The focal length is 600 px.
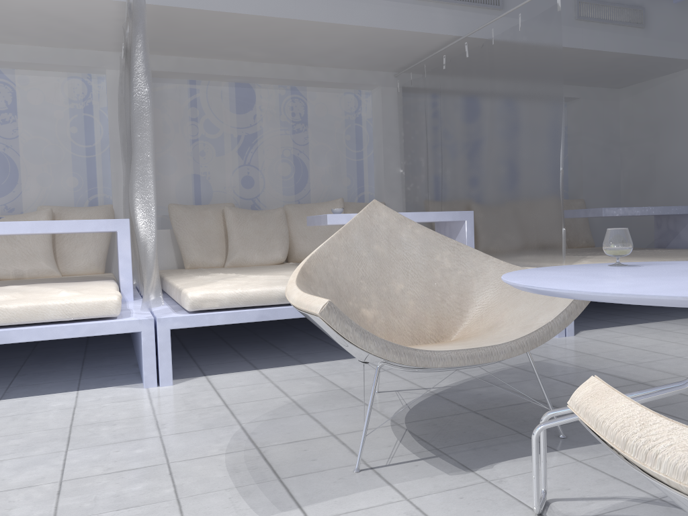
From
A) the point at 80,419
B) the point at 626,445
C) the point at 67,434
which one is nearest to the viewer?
the point at 626,445

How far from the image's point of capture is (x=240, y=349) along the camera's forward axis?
3.35 metres

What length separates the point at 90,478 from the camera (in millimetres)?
1603

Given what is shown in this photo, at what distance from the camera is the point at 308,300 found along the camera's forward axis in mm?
1583

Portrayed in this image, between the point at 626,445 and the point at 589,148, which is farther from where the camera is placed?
the point at 589,148

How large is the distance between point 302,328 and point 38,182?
2230 millimetres

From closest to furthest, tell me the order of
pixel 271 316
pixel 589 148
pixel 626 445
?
pixel 626 445 → pixel 271 316 → pixel 589 148

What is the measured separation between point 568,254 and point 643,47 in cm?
191

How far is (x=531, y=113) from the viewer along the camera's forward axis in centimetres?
355

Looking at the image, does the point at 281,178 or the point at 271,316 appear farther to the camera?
the point at 281,178

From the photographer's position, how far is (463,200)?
14.0ft

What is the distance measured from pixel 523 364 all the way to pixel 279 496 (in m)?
1.63

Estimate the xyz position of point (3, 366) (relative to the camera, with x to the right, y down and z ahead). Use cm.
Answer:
(-177, 56, 310)

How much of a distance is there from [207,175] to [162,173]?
0.35m

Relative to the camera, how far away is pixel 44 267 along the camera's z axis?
3.95 metres

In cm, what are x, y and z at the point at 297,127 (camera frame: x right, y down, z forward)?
(-39, -111, 507)

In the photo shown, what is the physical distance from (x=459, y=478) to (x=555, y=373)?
3.98 ft

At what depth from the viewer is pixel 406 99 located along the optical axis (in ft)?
16.4

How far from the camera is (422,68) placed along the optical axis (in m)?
5.08

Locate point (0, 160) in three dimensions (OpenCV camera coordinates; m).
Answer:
(-2.45, -0.70, 4.25)

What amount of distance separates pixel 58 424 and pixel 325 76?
11.9 ft

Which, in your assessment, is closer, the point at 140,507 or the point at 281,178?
the point at 140,507

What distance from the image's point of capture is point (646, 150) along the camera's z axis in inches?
230
